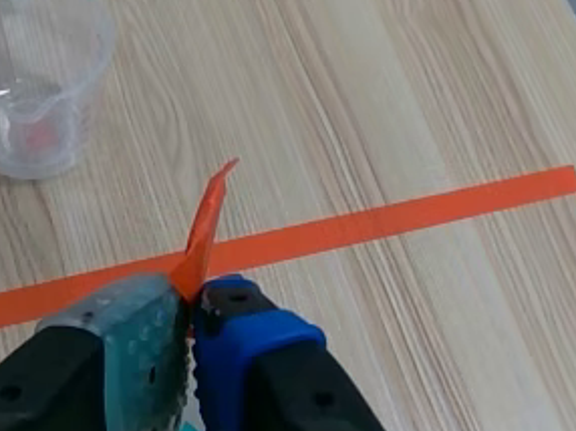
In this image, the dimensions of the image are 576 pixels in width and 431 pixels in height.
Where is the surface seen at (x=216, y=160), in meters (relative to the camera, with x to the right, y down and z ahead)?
(-0.044, -0.033, 0.481)

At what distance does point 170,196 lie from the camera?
464 mm

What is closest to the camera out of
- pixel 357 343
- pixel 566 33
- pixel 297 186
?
pixel 357 343

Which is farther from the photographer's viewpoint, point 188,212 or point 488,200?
point 488,200

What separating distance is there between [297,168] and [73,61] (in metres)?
0.145

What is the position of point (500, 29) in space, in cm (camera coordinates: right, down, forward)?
(14.9, -13.0, 57.3)

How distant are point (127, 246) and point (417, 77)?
22.8cm

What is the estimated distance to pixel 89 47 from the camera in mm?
429

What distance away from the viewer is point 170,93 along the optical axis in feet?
1.623

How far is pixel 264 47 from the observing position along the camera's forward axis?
1.719ft

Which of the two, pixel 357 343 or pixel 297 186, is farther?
pixel 297 186

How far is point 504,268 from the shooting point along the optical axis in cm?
48.8

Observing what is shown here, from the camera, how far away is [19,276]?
0.424m

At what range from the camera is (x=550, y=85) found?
0.560 metres

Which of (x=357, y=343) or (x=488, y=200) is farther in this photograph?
(x=488, y=200)

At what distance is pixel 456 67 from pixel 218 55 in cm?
16.2

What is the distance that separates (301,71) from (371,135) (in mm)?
63

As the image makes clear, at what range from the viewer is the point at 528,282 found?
48.7 centimetres

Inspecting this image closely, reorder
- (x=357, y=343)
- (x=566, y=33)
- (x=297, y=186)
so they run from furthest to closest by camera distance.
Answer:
(x=566, y=33) → (x=297, y=186) → (x=357, y=343)

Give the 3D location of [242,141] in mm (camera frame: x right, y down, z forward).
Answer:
(-28, -44, 489)

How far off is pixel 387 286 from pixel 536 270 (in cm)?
9.9

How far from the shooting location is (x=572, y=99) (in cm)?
55.8

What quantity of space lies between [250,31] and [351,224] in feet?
0.486
